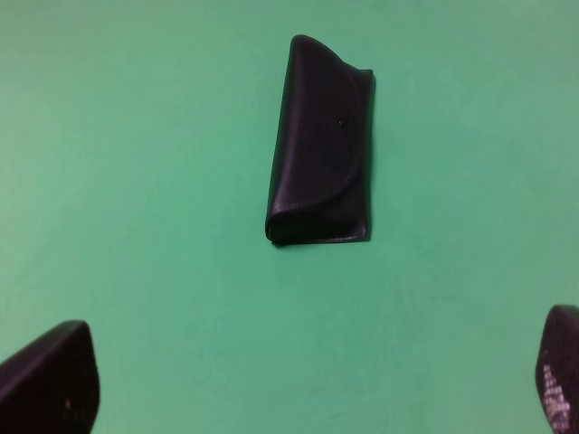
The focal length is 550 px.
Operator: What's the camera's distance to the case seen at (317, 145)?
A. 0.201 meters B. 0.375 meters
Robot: B
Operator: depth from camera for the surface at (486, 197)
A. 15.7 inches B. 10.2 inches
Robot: A
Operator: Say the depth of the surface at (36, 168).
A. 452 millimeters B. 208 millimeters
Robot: A
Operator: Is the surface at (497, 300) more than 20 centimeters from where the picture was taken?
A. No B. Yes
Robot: B
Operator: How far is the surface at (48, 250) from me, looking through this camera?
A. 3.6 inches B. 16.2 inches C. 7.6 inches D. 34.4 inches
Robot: B
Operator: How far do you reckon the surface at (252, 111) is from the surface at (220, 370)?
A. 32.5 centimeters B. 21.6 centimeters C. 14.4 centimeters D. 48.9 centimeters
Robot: B
